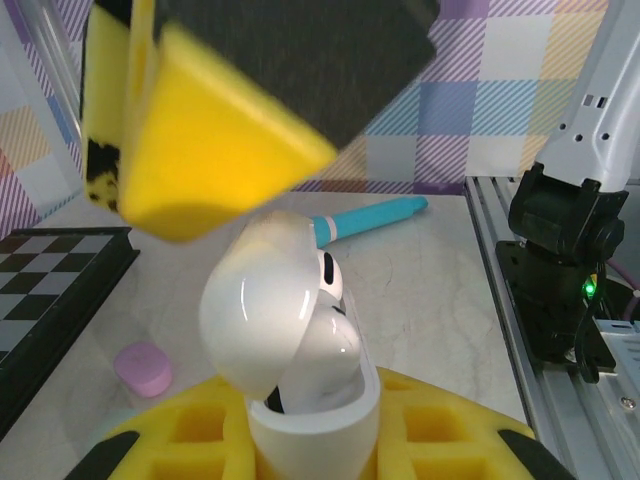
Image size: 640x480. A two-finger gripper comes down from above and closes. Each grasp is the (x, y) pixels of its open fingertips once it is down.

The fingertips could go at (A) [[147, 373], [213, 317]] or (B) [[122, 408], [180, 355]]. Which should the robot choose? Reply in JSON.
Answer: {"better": "B", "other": "finger_hits_object"}

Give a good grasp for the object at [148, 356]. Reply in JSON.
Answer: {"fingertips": [[115, 397], [174, 354]]}

